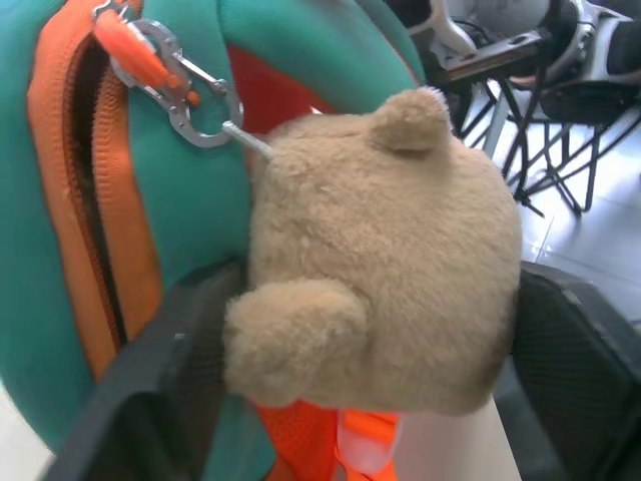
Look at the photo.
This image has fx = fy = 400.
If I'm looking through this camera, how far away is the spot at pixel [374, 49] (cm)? Approx. 10.1 cm
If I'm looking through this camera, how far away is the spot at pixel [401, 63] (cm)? Approx. 11.1 cm
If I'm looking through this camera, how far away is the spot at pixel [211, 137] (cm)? Approx. 8.4 cm
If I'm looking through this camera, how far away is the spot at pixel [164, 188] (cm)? Approx. 8.2 cm
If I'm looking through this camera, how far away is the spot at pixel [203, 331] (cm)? Approx. 6.9 cm
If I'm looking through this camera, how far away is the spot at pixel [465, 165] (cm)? Approx. 8.5 cm
